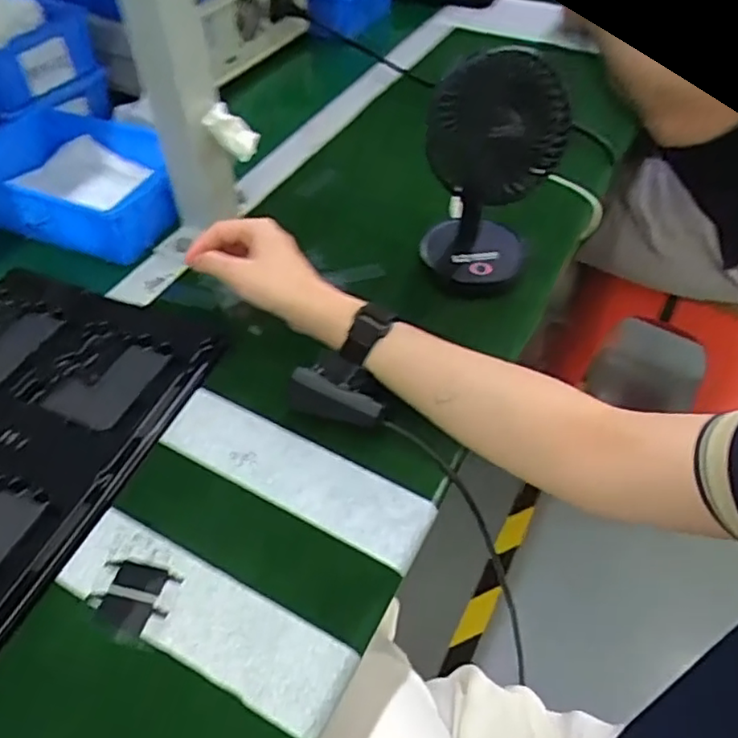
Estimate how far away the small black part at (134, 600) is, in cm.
38.4
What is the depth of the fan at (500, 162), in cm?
54.1
